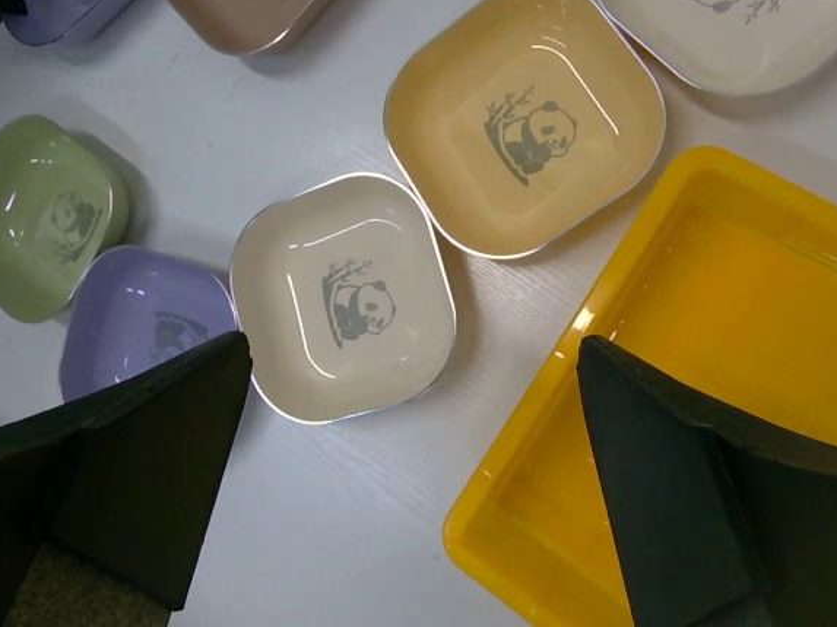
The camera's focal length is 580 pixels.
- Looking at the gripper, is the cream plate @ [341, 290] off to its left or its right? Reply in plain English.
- Left, as far as I can tell.
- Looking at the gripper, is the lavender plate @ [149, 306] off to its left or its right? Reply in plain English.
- Left, as far as I can tell.
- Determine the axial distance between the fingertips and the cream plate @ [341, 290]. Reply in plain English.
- Roughly 16.0 centimeters ahead of the tips.
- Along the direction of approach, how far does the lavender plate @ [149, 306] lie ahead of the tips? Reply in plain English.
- 17.8 centimeters.
